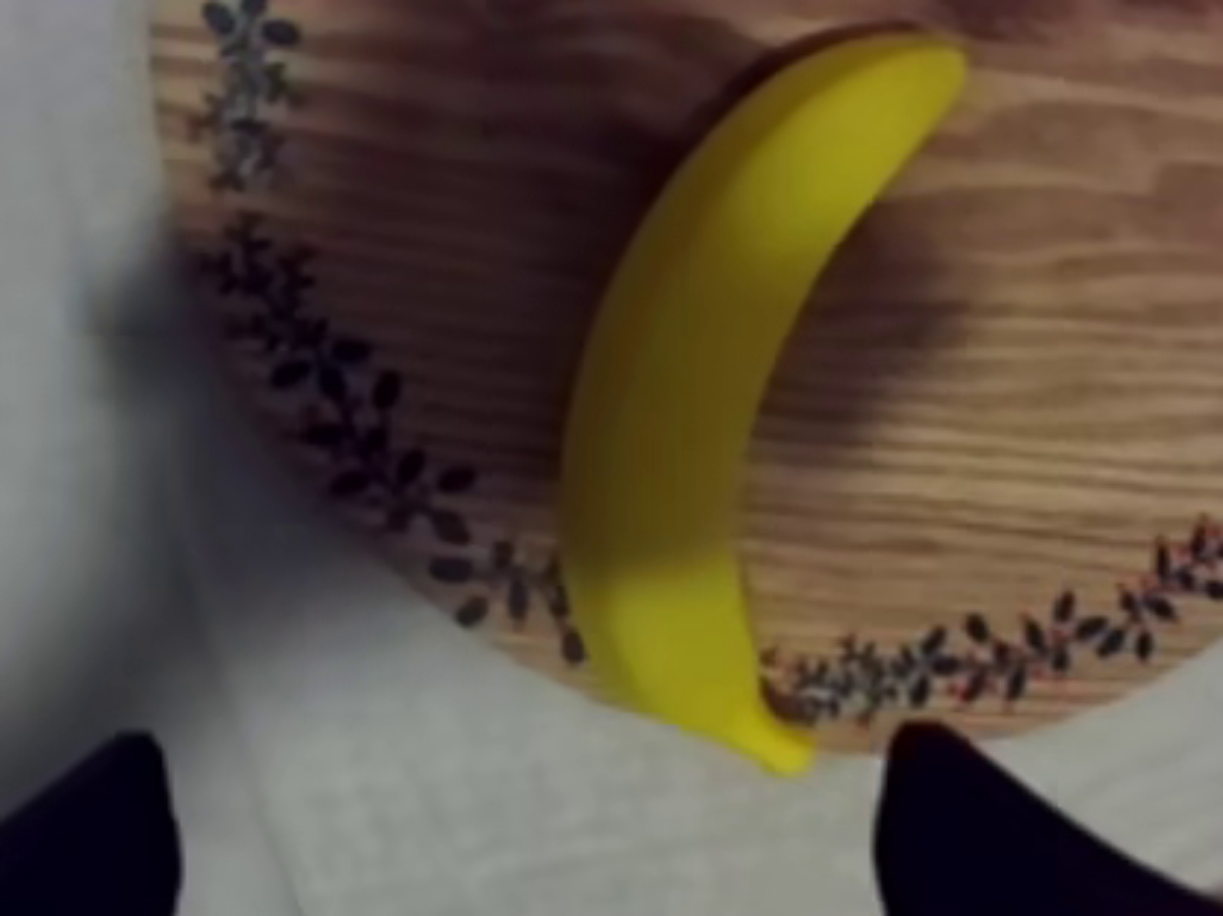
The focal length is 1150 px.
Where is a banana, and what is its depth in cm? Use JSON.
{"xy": [755, 210], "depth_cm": 17.9}
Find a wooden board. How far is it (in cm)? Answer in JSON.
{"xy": [1121, 346], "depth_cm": 22.5}
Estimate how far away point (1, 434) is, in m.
0.22
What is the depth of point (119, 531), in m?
0.23
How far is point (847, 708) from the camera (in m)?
0.24
